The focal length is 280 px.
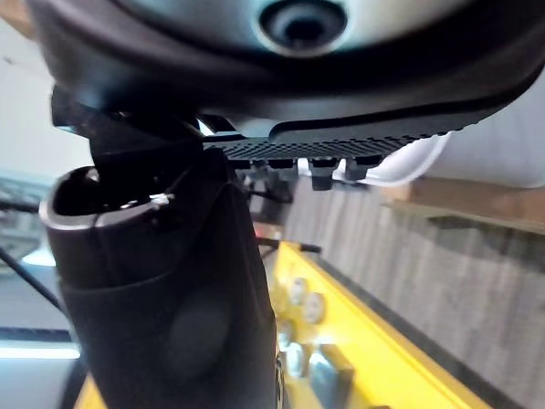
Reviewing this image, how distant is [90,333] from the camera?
5.3 cm

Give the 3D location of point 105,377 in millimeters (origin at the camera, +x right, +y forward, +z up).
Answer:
(-34, 56, -35)

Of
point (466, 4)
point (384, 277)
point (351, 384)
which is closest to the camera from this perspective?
point (466, 4)

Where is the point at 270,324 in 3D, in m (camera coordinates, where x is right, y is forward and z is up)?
(-0.001, 0.089, -0.039)

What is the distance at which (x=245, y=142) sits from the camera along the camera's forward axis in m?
0.079

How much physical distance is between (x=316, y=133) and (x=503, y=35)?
0.120ft

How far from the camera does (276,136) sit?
69mm

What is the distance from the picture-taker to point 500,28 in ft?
0.128

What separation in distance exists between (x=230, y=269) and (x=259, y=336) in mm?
24

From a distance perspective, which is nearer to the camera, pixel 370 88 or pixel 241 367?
pixel 370 88

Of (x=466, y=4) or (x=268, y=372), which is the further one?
(x=268, y=372)

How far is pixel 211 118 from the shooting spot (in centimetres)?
6.3

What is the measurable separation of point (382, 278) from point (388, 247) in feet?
0.319

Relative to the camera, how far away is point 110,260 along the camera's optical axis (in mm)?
48

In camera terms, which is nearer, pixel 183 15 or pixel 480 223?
pixel 183 15

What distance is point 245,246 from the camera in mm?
68

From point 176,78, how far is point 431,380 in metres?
0.593

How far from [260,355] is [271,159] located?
6.3 cm

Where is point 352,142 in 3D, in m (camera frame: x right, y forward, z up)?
(0.022, 0.076, 0.017)

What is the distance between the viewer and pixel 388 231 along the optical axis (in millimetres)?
871

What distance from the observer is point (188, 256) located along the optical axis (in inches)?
2.11

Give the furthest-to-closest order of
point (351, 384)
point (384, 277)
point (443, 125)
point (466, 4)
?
point (384, 277) → point (351, 384) → point (443, 125) → point (466, 4)
